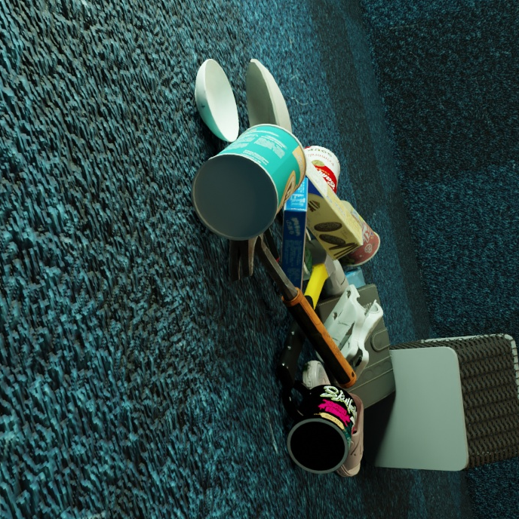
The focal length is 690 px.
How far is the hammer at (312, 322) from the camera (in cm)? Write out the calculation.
Edge pixels: (308, 238), (350, 386)
True span parallel to the image plane ~ 23.4 cm
Span in the image = sqrt((350 - 308)**2 + (386 - 238)**2) = 154 px
Distance from the camera = focal length * true span / span in the image = 690 * 23.4 / 154 = 104.8 cm
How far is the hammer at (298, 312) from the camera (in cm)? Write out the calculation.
Edge pixels: (246, 240), (346, 388)
True span parallel to the image plane ~ 24.2 cm
Span in the image = sqrt((346 - 246)**2 + (388 - 240)**2) = 179 px
Distance from the camera = focal length * true span / span in the image = 690 * 24.2 / 179 = 93.3 cm
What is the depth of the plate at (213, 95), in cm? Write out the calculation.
Edge pixels: (206, 59), (231, 142)
True span parallel to the image plane ~ 10.8 cm
Span in the image = sqrt((231 - 206)**2 + (142 - 59)**2) = 87 px
Distance from the camera = focal length * true span / span in the image = 690 * 10.8 / 87 = 85.7 cm
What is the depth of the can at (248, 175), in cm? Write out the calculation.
Edge pixels: (295, 136), (205, 225)
True span parallel to the image plane ~ 15.0 cm
Span in the image = sqrt((295 - 205)**2 + (225 - 136)**2) = 127 px
Distance from the camera = focal length * true span / span in the image = 690 * 15.0 / 127 = 81.5 cm
